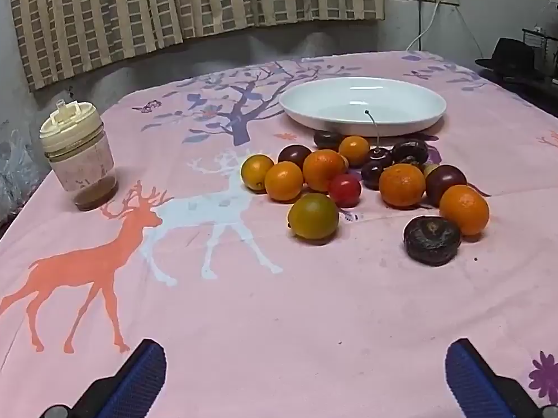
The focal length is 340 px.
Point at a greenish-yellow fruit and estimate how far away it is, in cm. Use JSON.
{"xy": [312, 216], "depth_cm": 27.3}
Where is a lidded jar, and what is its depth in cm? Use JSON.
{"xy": [79, 154], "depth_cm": 32.1}
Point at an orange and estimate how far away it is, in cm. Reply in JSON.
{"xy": [465, 210], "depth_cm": 25.7}
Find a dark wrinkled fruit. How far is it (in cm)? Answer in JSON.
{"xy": [432, 239], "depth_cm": 24.9}
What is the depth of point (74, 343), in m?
0.21
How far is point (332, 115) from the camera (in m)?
0.50
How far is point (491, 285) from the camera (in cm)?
22.7
